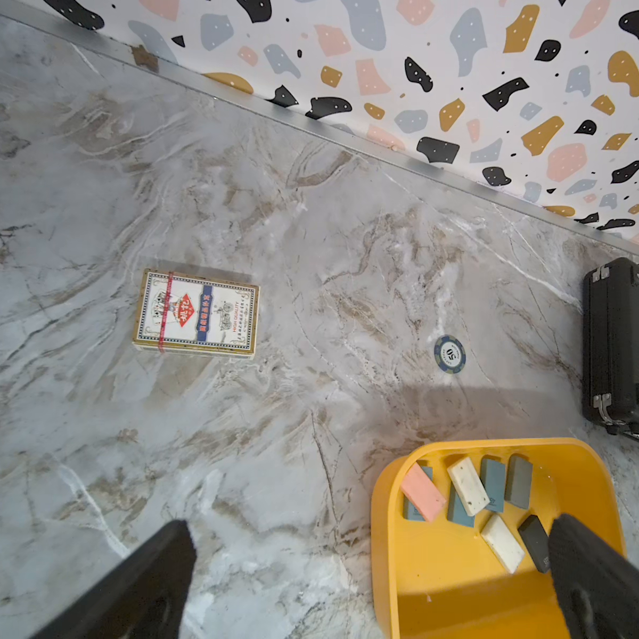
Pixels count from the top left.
Right or left? Which way must the card pack at [196, 312] be moved for it to appear horizontally centred in the photo?
=> right
Is the round chip at [450, 353] positioned right of where the gripper is? (yes/no)
=> yes
